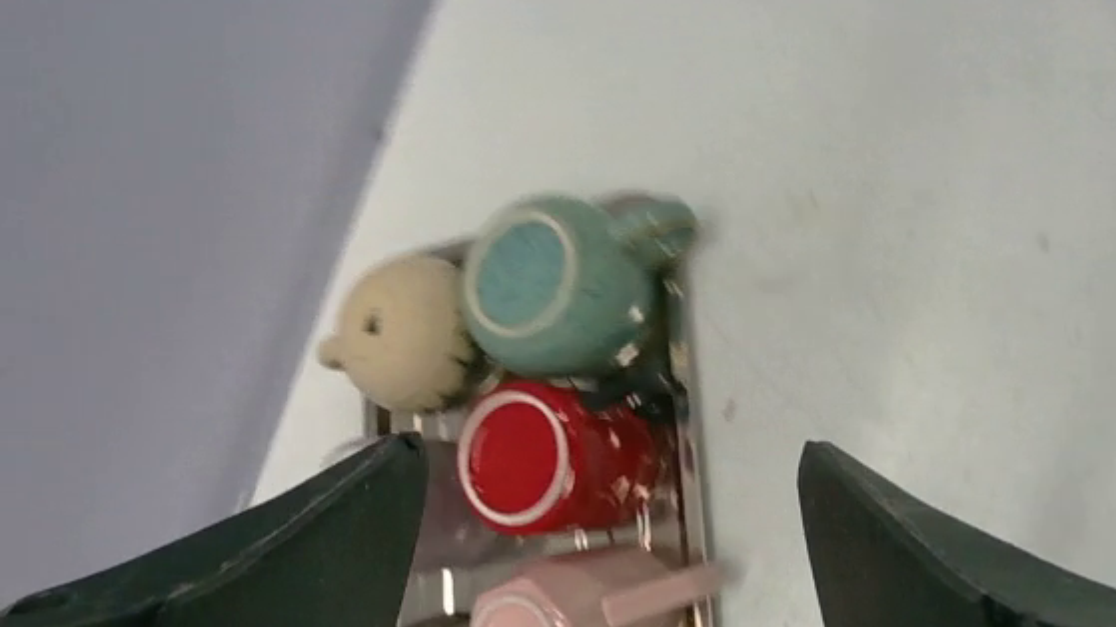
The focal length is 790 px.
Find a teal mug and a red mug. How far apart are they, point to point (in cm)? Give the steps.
Teal mug: at (561, 294), depth ~ 41.5 cm
Red mug: at (548, 464), depth ~ 40.6 cm
Gap in the image plane ~ 8.8 cm
Depth gap = 41.5 - 40.6 = 0.9 cm
Straight-line distance = sqrt(gap in the image plane**2 + depth gap**2) = sqrt(8.8**2 + 0.9**2) = 8.8 cm
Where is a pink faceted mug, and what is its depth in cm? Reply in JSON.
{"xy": [583, 620], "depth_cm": 36.5}
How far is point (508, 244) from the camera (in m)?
0.439
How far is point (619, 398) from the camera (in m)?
0.448
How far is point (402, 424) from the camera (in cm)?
56.2
